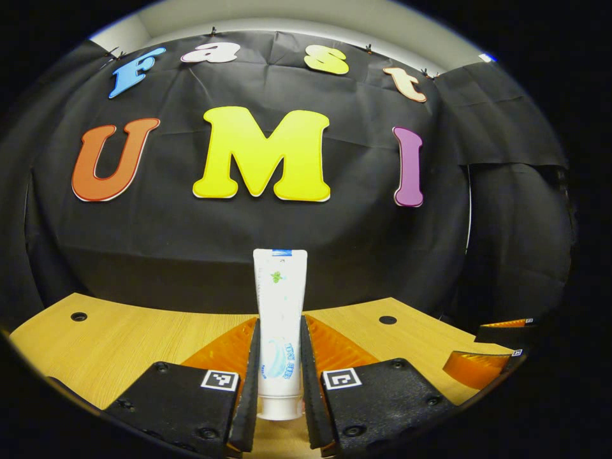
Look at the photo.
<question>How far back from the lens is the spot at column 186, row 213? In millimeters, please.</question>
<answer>Around 399 millimeters.</answer>
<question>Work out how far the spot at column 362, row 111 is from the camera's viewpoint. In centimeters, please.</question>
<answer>Around 56.4 centimeters.</answer>
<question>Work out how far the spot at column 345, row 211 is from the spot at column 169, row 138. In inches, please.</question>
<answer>Around 20.1 inches.</answer>
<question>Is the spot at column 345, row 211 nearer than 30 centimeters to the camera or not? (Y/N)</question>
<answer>N.</answer>
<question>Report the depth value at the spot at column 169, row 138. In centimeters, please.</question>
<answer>Around 37.8 centimeters.</answer>
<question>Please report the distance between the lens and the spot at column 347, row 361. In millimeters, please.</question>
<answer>Around 81 millimeters.</answer>
